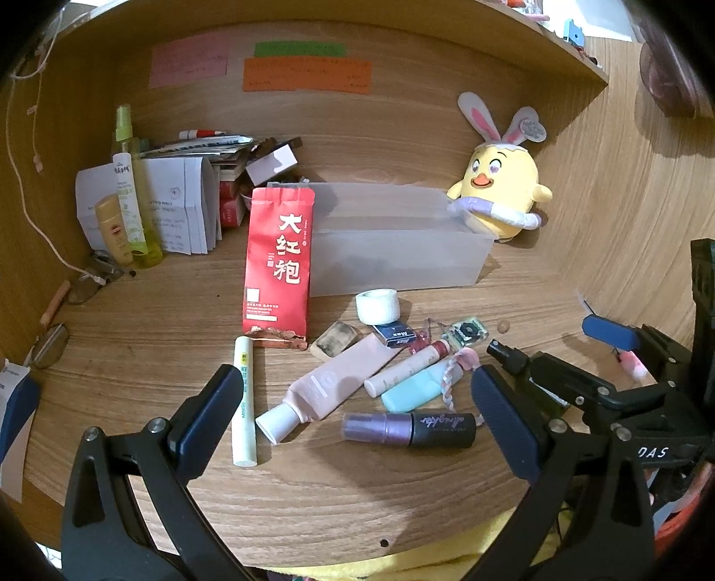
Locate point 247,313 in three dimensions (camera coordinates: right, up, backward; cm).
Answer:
(-8.9, -2.0, -21.1)

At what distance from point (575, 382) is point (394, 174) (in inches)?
17.97

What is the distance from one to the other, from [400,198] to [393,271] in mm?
164

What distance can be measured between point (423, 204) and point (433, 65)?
26.7 cm

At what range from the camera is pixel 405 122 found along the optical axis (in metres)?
0.415

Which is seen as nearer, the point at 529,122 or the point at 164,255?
the point at 164,255

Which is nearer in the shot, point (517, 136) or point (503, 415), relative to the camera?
point (503, 415)

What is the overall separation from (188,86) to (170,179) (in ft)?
0.685

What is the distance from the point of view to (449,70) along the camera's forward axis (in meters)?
0.357

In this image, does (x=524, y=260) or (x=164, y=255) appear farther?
(x=524, y=260)

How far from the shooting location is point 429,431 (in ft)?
0.493

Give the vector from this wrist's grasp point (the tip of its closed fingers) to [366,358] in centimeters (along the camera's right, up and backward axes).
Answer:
(0.8, -2.0, -8.4)

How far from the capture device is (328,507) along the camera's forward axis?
4.98 inches

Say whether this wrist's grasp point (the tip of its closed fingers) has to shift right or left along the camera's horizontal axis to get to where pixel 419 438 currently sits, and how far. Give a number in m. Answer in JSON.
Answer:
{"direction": "right", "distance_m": 0.039}

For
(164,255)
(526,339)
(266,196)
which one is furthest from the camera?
(164,255)

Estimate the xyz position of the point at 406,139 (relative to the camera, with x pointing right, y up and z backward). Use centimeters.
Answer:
(8.9, 26.8, -43.5)

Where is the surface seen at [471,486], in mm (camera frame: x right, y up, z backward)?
(77, -133, -138)

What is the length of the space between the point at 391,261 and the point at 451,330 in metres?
0.091

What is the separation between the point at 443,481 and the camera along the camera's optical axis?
0.143 m

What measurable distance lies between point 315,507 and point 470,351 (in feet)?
0.566

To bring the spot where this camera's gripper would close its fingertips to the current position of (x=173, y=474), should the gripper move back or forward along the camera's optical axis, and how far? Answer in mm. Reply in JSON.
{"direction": "back", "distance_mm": 86}

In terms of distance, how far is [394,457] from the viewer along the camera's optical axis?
6.20 inches

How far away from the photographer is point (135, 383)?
166 millimetres

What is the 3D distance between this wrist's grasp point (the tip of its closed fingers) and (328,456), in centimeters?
8.0

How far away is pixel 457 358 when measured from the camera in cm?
21.6

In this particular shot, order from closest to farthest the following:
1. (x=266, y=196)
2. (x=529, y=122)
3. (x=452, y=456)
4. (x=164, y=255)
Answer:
(x=452, y=456) → (x=266, y=196) → (x=164, y=255) → (x=529, y=122)

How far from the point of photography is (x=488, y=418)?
0.086 meters
